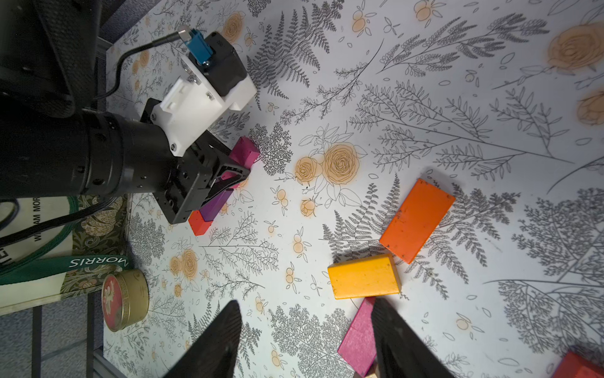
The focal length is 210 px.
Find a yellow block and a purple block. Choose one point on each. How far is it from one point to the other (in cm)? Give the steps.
Yellow block: at (361, 277), depth ≈ 19.1 cm
Purple block: at (210, 214), depth ≈ 30.1 cm
Offset in the image plane ≈ 18.9 cm
Depth offset = 30.1 - 19.1 = 11.0 cm
Straight-line distance = √(offset in the image plane² + depth offset²) = √(18.9² + 11.0²) = 21.9 cm
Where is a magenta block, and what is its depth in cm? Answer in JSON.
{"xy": [357, 352], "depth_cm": 19.1}
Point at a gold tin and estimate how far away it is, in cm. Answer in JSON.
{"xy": [124, 295], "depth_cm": 37.5}
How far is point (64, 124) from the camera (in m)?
0.132
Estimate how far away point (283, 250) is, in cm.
25.2
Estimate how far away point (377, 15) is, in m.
0.203
